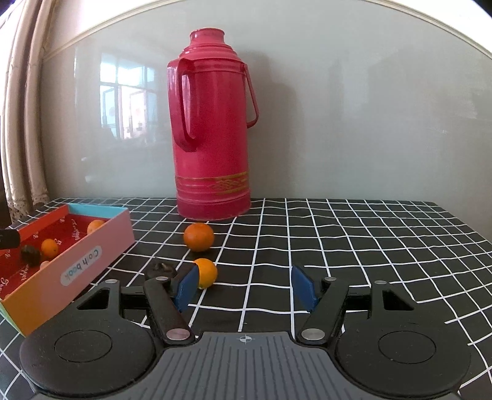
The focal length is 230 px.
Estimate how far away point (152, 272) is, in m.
0.227
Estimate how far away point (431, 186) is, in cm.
46.2
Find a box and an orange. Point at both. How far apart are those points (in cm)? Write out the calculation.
Box: at (65, 224), depth: about 33.6 cm
Orange: at (199, 235), depth: about 29.7 cm
Gap across the image: about 27.6 cm
Depth gap = 33.6 - 29.7 = 3.9 cm
Straight-line distance = sqrt(gap across the image^2 + depth gap^2) = sqrt(27.6^2 + 3.9^2) = 27.9 cm
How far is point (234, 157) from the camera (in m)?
0.394
